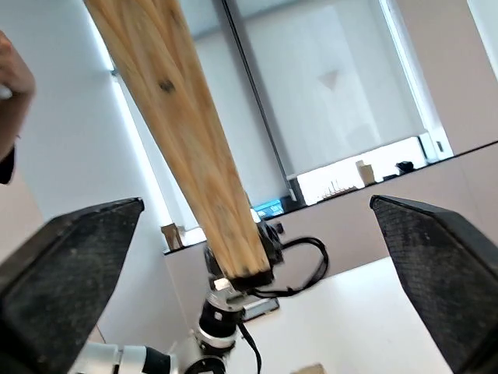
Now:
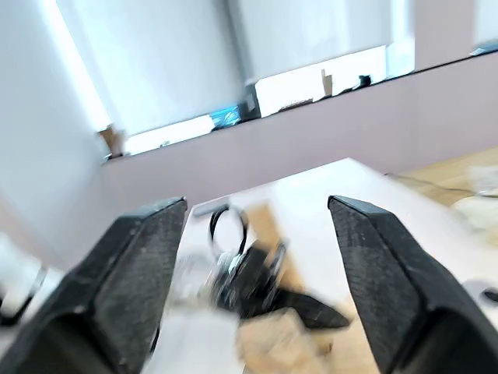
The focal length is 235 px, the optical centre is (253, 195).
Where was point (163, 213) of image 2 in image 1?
on the gripper
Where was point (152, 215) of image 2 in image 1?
on the gripper
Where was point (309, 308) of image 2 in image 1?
out of view
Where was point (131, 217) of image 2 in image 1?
on the gripper
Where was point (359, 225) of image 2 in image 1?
on the gripper
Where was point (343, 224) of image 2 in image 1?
on the gripper
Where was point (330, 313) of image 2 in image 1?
out of view
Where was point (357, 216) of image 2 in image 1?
on the gripper
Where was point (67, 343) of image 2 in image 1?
on the gripper
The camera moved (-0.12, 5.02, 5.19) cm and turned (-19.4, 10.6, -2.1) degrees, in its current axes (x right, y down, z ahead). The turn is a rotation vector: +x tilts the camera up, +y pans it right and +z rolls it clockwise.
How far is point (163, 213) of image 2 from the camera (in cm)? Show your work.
Same point in image 1: it moves with the camera, so can't triangulate
Depth by eye ≈ 7.9 cm
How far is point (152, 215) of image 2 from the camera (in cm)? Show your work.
Same point in image 1: it moves with the camera, so can't triangulate
Depth by eye ≈ 7.3 cm
